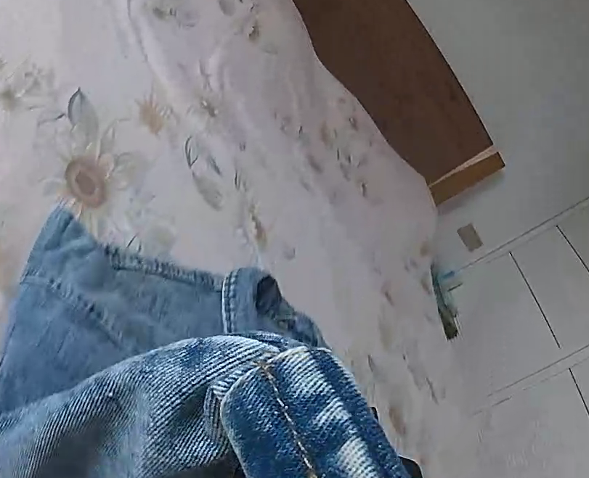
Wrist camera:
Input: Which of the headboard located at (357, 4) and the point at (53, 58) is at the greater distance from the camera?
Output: the headboard located at (357, 4)
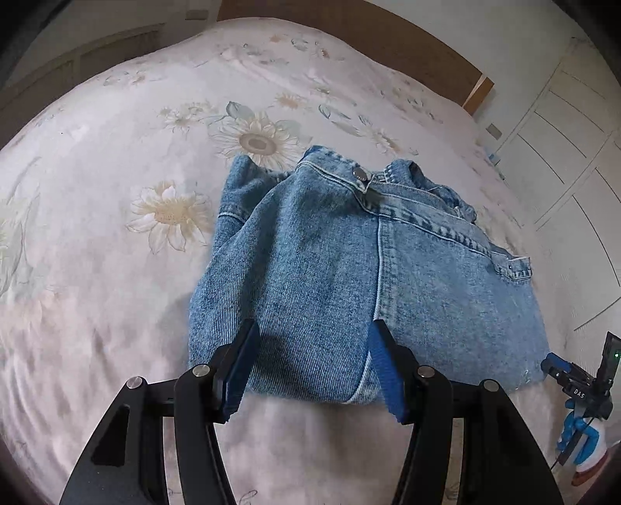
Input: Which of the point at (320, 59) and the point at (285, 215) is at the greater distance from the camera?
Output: the point at (320, 59)
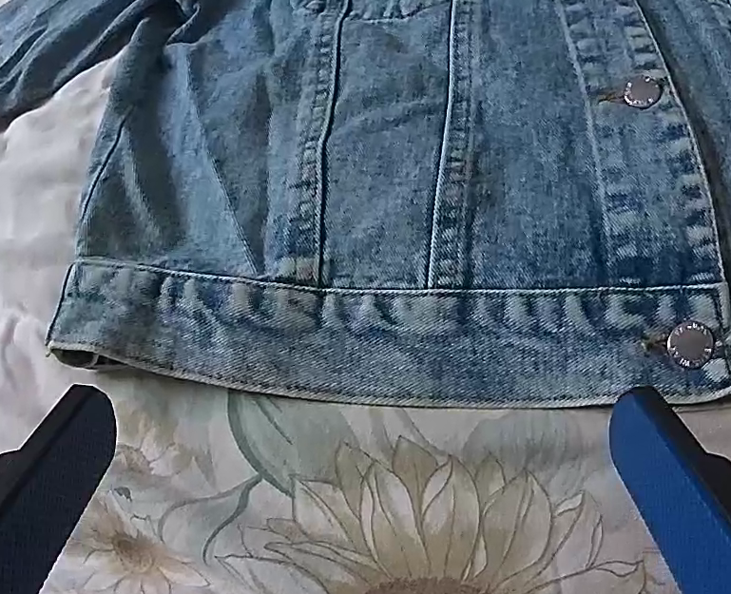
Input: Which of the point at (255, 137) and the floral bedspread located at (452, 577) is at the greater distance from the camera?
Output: the point at (255, 137)
